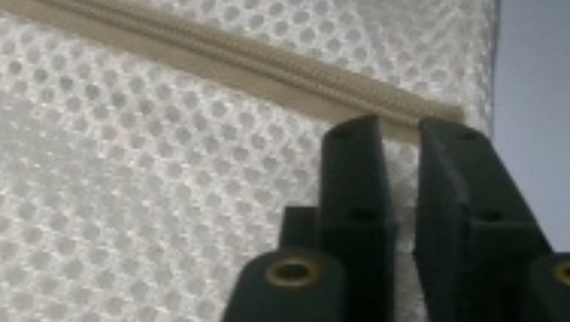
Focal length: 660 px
**Question:** How much more distant from the viewpoint is the zipper tape at column 89, row 16 than the point at column 219, row 299? Use mm. Digits only.
**Answer:** 30

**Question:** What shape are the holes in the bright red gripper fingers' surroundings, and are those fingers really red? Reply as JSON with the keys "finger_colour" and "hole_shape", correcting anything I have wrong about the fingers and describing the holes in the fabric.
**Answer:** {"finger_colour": "black, not red", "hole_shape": "roundish"}

**Question:** I'd like the distance from the camera to the point at column 98, row 311. Use mm. Digits only.
**Answer:** 100

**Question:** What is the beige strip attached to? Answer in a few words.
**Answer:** The white netted material

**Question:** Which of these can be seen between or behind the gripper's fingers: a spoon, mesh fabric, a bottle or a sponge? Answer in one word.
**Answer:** Mesh

